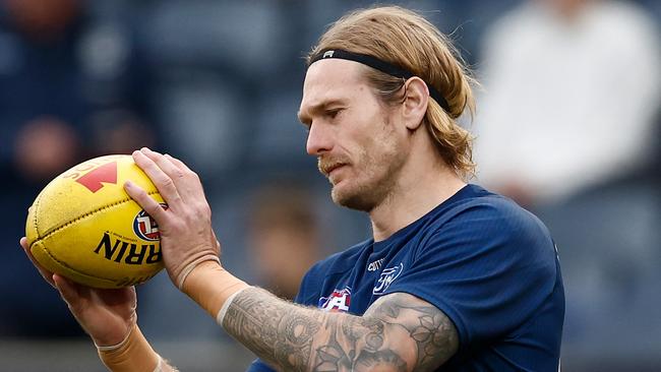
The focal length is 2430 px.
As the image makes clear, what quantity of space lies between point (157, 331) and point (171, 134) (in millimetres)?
1508

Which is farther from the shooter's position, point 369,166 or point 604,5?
point 604,5

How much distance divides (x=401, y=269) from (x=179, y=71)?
36.1ft

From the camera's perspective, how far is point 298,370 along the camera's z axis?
8367 millimetres

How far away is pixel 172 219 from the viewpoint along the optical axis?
8914 mm

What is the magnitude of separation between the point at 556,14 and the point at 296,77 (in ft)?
10.0

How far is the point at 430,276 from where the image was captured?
852 cm

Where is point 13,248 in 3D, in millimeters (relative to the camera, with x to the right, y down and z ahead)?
(-2284, 451, 17547)

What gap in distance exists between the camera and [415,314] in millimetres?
8281

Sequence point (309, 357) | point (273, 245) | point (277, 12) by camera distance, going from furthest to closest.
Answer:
point (277, 12)
point (273, 245)
point (309, 357)

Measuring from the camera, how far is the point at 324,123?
9.62m

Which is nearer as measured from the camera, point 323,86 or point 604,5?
point 323,86

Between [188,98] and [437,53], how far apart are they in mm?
10083

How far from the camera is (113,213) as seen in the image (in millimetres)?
8867

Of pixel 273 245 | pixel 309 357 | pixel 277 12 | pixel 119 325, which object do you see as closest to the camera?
pixel 309 357

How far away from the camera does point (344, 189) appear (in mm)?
9555

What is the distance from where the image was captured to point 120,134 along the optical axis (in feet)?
56.1

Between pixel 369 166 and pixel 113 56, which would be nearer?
pixel 369 166

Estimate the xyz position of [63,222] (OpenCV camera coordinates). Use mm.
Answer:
(-981, 133, 8945)

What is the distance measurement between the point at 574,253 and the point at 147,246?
9.20m

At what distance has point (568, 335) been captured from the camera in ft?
53.4

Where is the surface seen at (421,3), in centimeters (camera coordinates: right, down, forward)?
(73, -147, 1953)

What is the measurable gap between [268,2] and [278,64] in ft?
2.34
